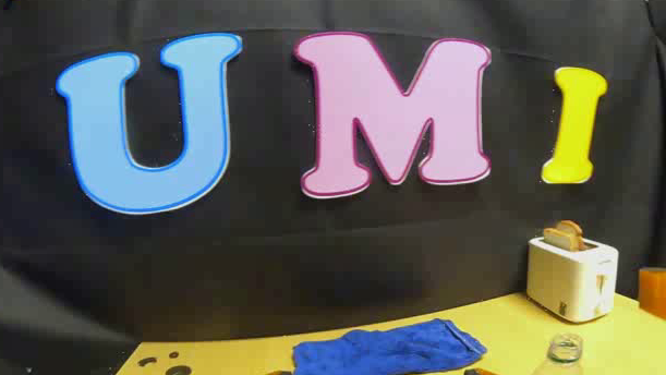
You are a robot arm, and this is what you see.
measured depth of the blue cloth @ (385, 355): 539 mm
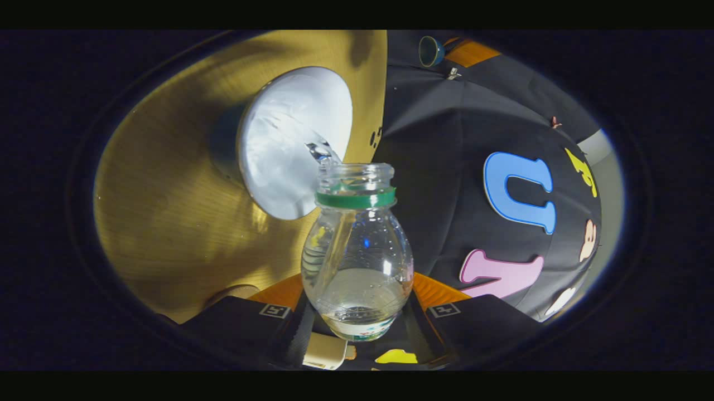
measured depth of pixel (349, 197): 77 mm
